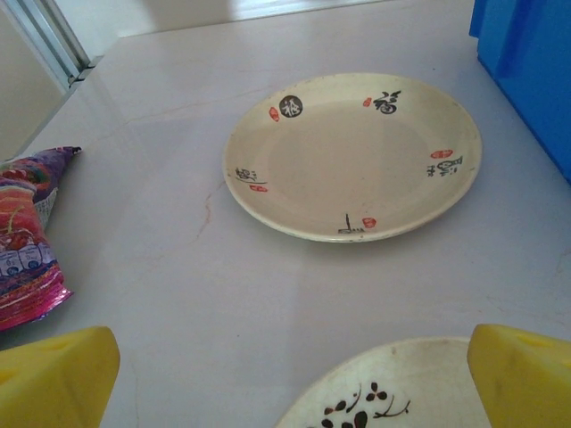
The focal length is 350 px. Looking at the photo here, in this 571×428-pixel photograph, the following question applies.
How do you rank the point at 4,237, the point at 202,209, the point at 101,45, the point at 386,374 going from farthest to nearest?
the point at 101,45, the point at 202,209, the point at 4,237, the point at 386,374

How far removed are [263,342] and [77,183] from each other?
0.620ft

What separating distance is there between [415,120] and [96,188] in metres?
0.22

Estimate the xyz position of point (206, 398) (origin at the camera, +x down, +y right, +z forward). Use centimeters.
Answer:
(7.6, -3.3, 14.4)

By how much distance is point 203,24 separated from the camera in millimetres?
414

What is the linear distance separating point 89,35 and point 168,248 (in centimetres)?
37.6

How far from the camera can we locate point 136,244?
8.07 inches

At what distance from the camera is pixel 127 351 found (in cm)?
16.3

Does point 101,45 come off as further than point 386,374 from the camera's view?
Yes

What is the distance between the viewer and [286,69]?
313mm

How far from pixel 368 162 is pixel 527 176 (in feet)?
0.29

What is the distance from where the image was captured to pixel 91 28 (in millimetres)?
423

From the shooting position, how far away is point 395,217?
0.606 feet

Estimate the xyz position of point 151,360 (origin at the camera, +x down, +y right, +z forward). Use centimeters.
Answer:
(6.7, -6.1, 15.8)

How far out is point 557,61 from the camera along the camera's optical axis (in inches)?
6.92

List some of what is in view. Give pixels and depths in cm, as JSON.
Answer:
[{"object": "plate", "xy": [393, 392], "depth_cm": 12.7}]

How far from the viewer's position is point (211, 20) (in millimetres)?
409

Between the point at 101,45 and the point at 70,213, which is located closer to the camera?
the point at 70,213
